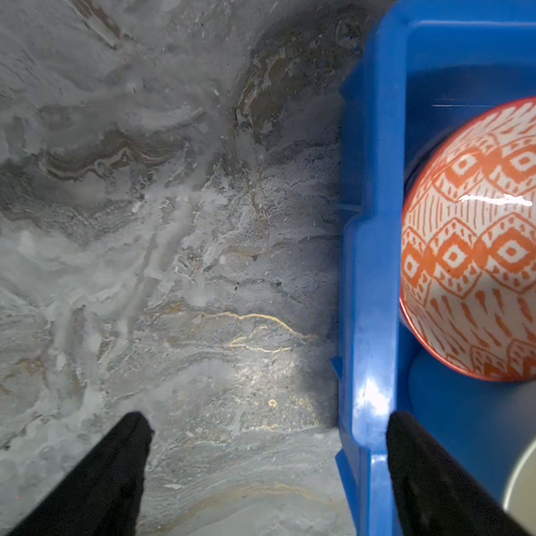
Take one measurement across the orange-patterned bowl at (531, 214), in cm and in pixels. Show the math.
Real span ≈ 11.8 cm
Opposite edges: (527, 379), (534, 97)
Apparent span = √((534 − 527)² + (379 − 97)²) = 282 px
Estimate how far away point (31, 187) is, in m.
0.212
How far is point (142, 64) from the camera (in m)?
0.210
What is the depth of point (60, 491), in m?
0.072
